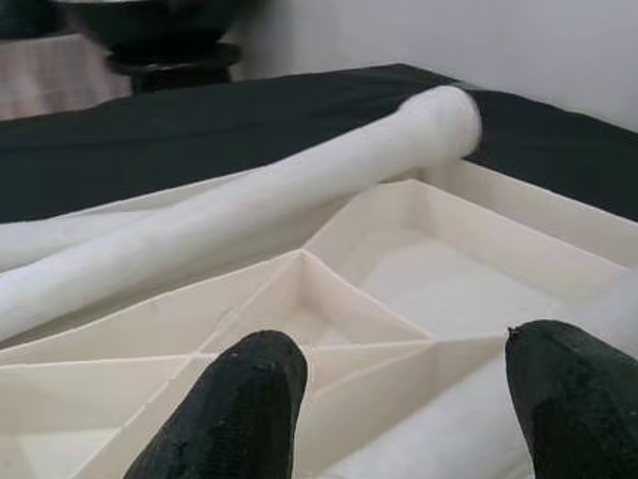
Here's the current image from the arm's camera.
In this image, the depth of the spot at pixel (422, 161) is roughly 0.39 m.
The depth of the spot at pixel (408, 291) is 0.30 m.
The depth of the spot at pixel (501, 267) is 0.32 m.
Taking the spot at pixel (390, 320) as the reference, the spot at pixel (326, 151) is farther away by 0.10 m.
